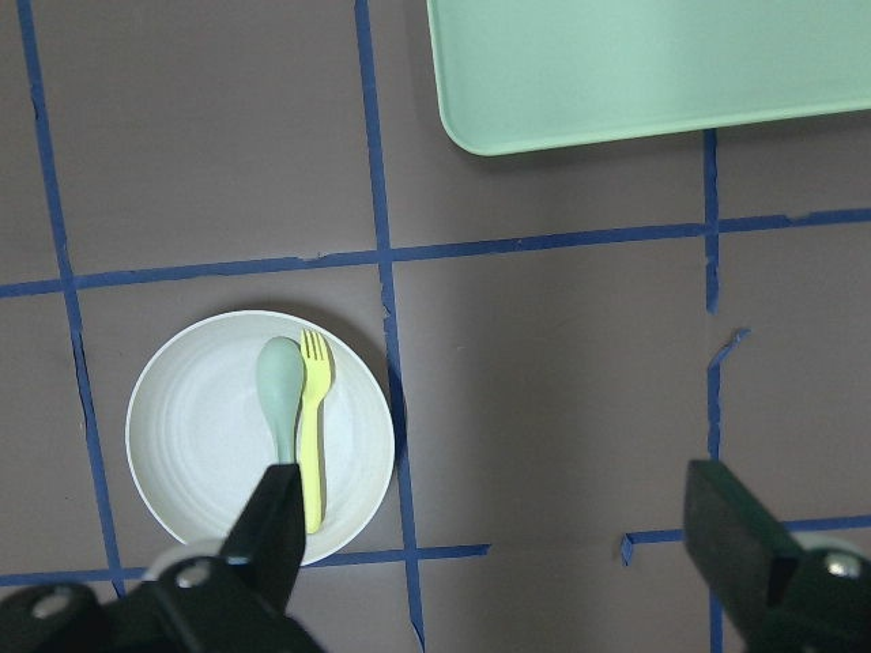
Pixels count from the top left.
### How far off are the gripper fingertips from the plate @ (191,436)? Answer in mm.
397 mm

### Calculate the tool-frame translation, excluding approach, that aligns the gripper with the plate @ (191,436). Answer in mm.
left: 217 mm, down: 115 mm

